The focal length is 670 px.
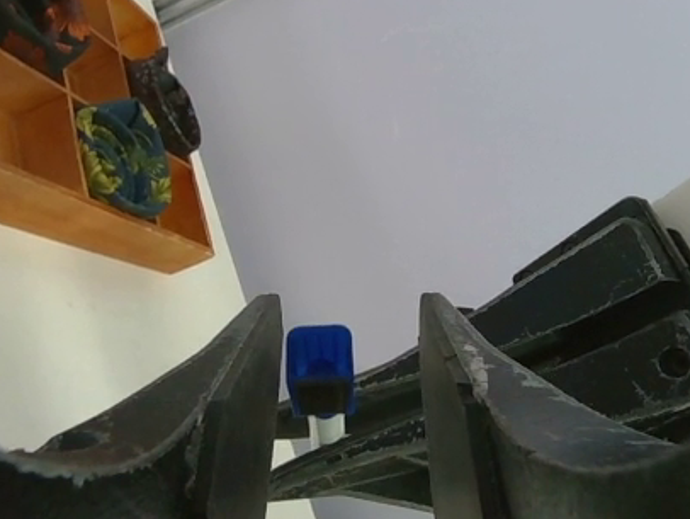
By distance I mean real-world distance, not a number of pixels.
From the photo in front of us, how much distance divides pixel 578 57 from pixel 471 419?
74.1 cm

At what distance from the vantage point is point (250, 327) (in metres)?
0.120

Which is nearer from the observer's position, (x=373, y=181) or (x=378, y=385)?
(x=378, y=385)

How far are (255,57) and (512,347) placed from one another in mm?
732

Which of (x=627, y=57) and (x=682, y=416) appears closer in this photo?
(x=682, y=416)

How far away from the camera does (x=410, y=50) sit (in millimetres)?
787

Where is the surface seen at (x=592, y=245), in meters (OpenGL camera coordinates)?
(0.068, 0.004, -0.181)

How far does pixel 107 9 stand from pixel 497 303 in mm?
503

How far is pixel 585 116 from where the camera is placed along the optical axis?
0.727m

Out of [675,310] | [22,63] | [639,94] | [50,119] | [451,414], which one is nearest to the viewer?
[451,414]

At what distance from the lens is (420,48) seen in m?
0.784

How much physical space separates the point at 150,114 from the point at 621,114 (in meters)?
0.499

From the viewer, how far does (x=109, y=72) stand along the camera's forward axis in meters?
0.542

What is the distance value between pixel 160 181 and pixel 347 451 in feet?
1.236

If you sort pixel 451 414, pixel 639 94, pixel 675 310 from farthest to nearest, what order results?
pixel 639 94, pixel 675 310, pixel 451 414

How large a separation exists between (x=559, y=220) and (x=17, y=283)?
0.542 meters

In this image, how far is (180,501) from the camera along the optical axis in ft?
0.203

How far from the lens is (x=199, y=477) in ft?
0.226

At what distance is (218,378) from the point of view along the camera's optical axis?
97 millimetres

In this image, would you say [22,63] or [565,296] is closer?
[565,296]

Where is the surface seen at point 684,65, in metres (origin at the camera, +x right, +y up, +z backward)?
(0.371, 0.212, -0.703)

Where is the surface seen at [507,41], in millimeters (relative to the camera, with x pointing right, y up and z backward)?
(190, 254, -756)

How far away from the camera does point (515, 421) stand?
79 millimetres
